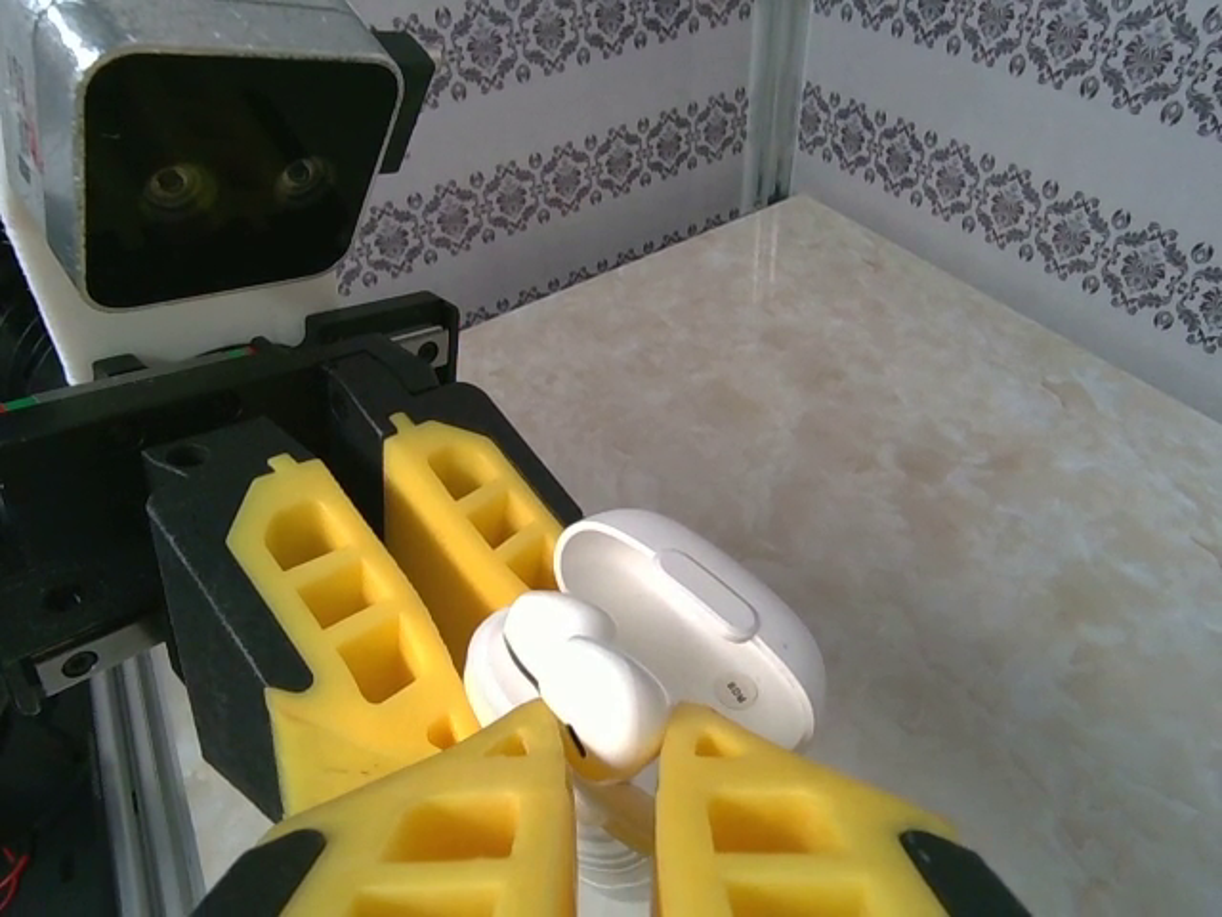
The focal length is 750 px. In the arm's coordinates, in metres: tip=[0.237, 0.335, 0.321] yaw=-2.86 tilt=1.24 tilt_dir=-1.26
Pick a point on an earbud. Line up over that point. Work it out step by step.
Earbud: at (613, 707)
Going straight down, the gripper lands at: (616, 750)
Gap right in the picture ≈ 0.000 m
Gap up in the picture ≈ -0.002 m
Picture right, in the arm's axes = (cos(yaw), sin(yaw)) = (cos(-2.86), sin(-2.86)) = (-0.961, -0.278)
Picture up, in the arm's axes = (-sin(yaw), cos(yaw)) = (0.278, -0.961)
Move = gap right × picture right + gap up × picture up = 0.000 × (-0.961, -0.278) + (-0.002) × (0.278, -0.961) = (-0.001, 0.002) m
Goal = tip + move = (0.237, 0.335) + (-0.001, 0.002) = (0.236, 0.337) m
Length of the move = √((-0.001)² + 0.002²) = 0.002 m
Lined up before the move (within 0.02 m)? 0.002 < 0.02, so yes
